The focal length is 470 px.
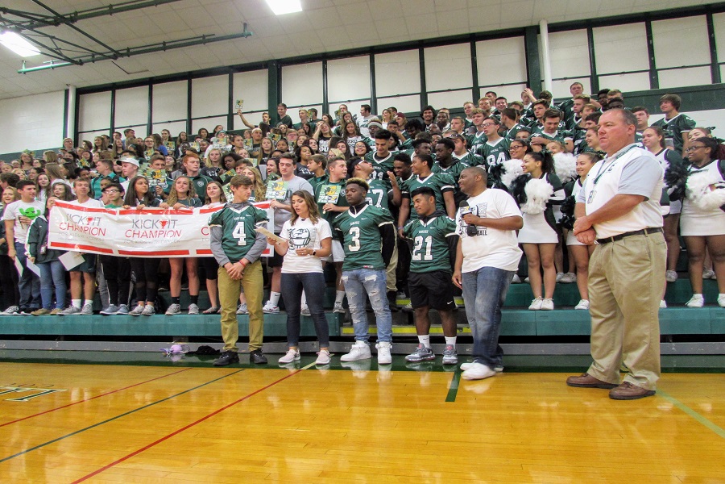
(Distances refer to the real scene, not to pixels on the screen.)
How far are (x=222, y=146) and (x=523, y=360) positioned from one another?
8.33 m

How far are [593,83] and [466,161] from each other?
8.10m

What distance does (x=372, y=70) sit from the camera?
1316 cm

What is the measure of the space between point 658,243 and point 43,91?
18256 millimetres

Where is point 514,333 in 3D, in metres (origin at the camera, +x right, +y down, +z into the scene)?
(1.41, 0.85, 4.38)

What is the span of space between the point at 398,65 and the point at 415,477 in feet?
41.2

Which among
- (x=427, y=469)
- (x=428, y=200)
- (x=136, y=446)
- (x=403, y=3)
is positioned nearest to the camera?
(x=427, y=469)

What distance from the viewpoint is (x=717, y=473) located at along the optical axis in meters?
1.83

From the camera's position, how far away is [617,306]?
303cm

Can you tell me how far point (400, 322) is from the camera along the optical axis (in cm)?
495

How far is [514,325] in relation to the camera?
4.39 m

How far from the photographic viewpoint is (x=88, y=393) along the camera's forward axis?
3580 millimetres

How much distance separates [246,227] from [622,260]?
334cm

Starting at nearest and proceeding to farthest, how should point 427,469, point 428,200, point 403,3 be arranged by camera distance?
point 427,469 → point 428,200 → point 403,3

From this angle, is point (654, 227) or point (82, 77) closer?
point (654, 227)

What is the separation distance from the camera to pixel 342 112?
9906mm

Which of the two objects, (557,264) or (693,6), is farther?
(693,6)

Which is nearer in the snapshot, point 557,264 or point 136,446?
point 136,446

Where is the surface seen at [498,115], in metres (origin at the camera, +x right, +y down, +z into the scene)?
(2.46, -2.28, 8.55)

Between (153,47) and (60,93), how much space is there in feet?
17.3

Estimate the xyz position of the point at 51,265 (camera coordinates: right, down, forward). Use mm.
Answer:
(-3981, 304, 6039)

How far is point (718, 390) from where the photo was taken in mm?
2977

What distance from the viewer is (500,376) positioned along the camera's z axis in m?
3.61
